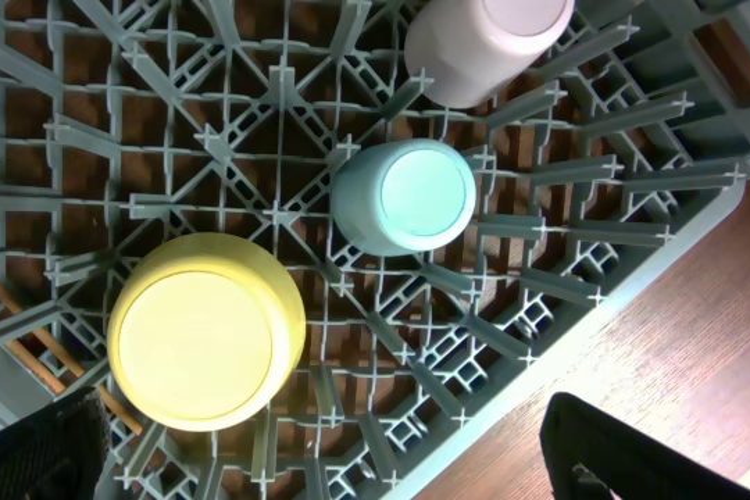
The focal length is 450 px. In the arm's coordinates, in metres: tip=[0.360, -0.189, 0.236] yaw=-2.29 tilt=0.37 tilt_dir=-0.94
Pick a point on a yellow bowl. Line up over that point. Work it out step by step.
Yellow bowl: pixel (206, 321)
Spot straight below the gripper: (294, 285)
Gap right in the image: about -0.048 m
Gap up in the image: about -0.014 m
Image right, in the arm's axes = (cos(yaw), sin(yaw)) = (cos(-2.29), sin(-2.29)) = (-0.659, -0.752)
Image up, in the arm's axes = (-sin(yaw), cos(yaw)) = (0.752, -0.659)
Move = gap right * image right + gap up * image up = -0.048 * (-0.659, -0.752) + (-0.014) * (0.752, -0.659) = (0.021, 0.045) m
Goal = tip + move = (0.360, -0.189) + (0.021, 0.045) = (0.381, -0.144) m
Length of the move = sqrt(0.021^2 + 0.045^2) = 0.050 m
Lined up already (within 0.02 m)? 0.050 >= 0.02, so no
